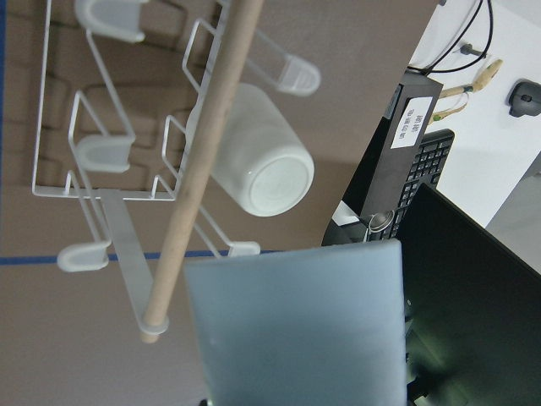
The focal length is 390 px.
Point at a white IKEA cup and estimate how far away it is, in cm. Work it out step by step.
Pixel: (264, 167)
Opposite edges: (218, 183), (290, 126)
Span in pixels = √((290 - 218)² + (183 - 126)²) = 92 px
True span ≈ 6.2 cm
Distance = focal length · true span / span in pixels = 390 · 6.2 / 92 = 26.3 cm
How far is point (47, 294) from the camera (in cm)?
42.0
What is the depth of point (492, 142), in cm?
84.1
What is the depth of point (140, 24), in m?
0.31
